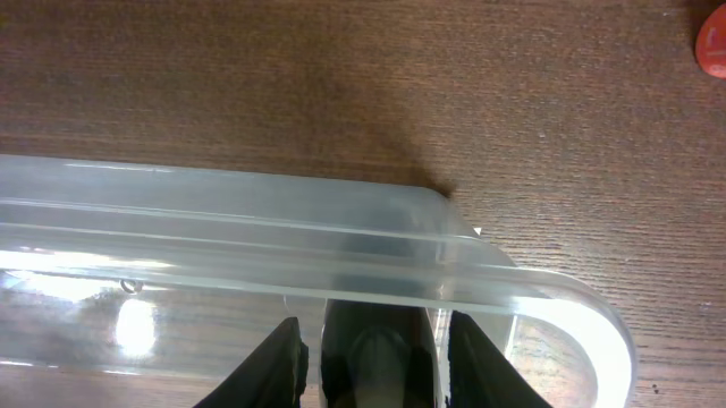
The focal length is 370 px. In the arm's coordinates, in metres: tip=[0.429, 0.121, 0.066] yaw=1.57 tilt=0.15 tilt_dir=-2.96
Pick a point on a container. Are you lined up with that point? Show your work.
Container: at (185, 228)
Spot straight below the gripper: (365, 235)
Error right in the picture ~ -0.087 m
Error up in the picture ~ -0.001 m
Picture right, in the arm's axes = (cos(yaw), sin(yaw)) = (cos(1.57), sin(1.57)) = (0.001, 1.000)
Picture up, in the arm's axes = (-sin(yaw), cos(yaw)) = (-1.000, 0.001)
Move = error right * picture right + error up * picture up = -0.087 * (0.001, 1.000) + (-0.001) * (-1.000, 0.001) = (0.001, -0.087) m
New position = tip + move = (0.429, 0.121) + (0.001, -0.087) = (0.430, 0.034) m
Length of the move = sqrt(0.001**2 + (-0.087)**2) = 0.087 m
Lined up (within 0.02 m)? 0.087 >= 0.02, so no
